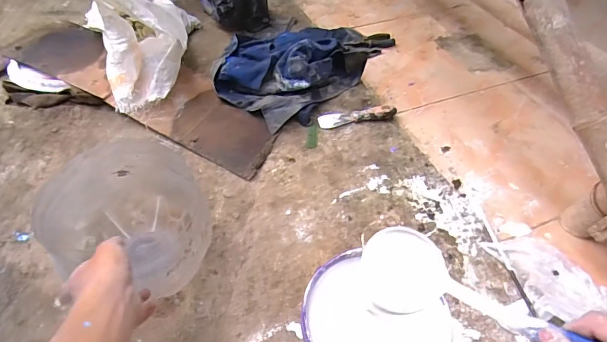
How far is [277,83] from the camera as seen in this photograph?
3.321 ft

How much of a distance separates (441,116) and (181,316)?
0.778 m

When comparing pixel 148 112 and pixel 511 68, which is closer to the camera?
pixel 148 112

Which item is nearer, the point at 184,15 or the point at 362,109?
the point at 362,109

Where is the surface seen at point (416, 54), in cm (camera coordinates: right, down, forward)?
(34.9, -36.0, 125.7)

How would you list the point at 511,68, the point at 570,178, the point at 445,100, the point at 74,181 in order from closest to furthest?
the point at 74,181 → the point at 570,178 → the point at 445,100 → the point at 511,68

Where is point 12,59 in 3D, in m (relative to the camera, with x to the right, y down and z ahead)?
(-0.783, -0.300, 1.098)

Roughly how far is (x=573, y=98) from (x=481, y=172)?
309 millimetres

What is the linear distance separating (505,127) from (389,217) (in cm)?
46.1

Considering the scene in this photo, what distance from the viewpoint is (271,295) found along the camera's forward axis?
719 mm

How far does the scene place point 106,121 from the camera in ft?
3.261

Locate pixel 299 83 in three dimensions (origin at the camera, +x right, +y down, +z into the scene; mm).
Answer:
(-11, -217, 1013)

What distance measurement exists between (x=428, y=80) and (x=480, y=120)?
20.0 cm

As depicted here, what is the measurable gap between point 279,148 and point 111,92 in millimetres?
438

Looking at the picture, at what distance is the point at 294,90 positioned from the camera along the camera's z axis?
1018 millimetres

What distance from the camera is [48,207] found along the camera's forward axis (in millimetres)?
775

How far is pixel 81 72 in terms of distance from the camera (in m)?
1.065

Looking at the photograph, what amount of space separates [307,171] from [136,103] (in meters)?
0.444

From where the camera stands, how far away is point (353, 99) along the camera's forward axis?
1.085 metres

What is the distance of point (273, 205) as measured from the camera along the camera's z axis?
2.788ft

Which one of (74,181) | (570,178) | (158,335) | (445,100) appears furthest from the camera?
(445,100)

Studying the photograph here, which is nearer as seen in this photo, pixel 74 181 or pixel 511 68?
pixel 74 181

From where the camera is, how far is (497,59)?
1.265 metres
